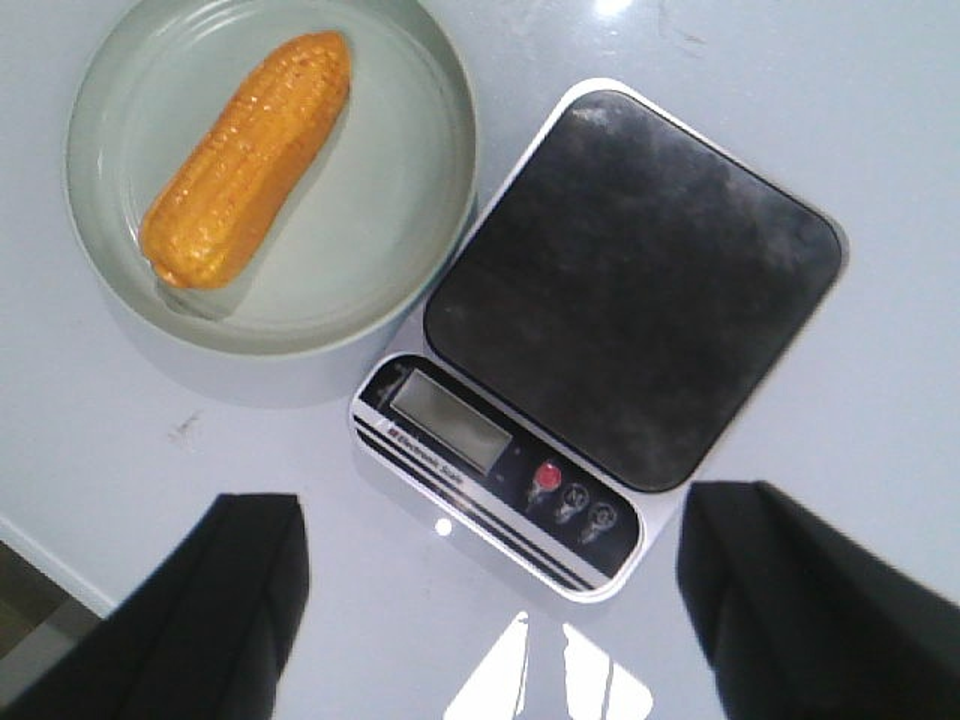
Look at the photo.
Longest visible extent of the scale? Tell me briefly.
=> Around 7.7 inches, longest side.
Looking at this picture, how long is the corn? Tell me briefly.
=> Roughly 5.3 inches at its longest.
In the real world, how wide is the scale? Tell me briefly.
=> 5.3 inches or so.
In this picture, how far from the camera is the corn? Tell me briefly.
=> Around 12.6 inches.
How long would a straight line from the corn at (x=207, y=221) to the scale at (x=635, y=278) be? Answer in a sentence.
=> It's about 7.3 inches.
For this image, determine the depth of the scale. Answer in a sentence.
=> The camera is 12.3 inches from the scale.
